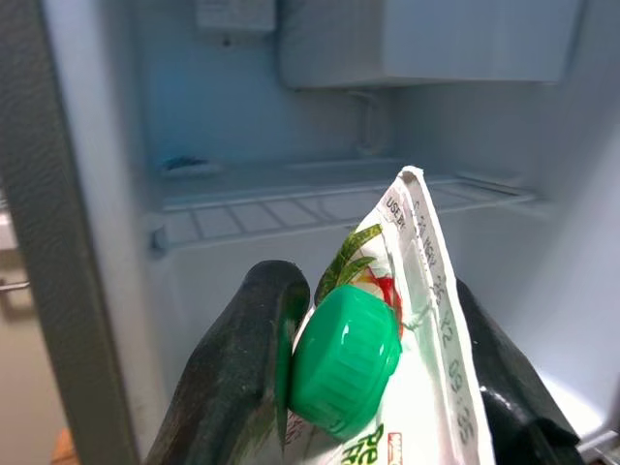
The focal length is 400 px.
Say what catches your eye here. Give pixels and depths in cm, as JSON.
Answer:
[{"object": "green screw cap", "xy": [345, 358], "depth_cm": 6.9}]

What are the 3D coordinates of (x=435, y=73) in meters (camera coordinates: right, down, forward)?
(0.088, -0.115, 0.285)

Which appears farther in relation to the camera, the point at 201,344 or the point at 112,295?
the point at 112,295

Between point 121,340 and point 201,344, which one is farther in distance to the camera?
point 121,340

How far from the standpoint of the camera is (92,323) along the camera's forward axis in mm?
153

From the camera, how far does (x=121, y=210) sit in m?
0.14

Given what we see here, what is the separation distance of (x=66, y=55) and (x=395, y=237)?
11.6cm

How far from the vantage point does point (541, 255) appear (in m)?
0.38

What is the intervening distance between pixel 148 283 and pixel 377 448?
126 millimetres

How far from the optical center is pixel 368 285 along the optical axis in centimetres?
8.9

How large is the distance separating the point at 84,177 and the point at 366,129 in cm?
44.9

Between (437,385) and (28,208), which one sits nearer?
(437,385)

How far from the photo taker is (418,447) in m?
0.06

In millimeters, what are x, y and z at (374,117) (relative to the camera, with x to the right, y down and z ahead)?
(83, -155, 537)

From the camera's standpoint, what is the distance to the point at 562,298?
0.36 metres

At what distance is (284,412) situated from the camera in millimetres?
69

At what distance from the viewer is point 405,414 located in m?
0.07

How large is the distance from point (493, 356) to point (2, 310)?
0.65 metres
